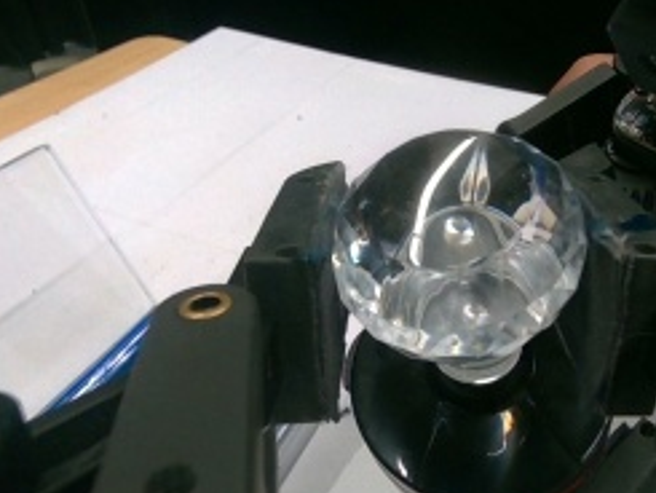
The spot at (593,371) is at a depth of 8.8 cm.
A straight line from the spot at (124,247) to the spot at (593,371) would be 29.3 cm long.
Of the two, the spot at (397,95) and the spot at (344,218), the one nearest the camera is the spot at (344,218).
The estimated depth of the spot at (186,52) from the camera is 55.1 cm.
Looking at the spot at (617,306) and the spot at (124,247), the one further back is the spot at (124,247).
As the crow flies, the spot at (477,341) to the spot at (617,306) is 2.1 cm.
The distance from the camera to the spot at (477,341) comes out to 8.4 cm.
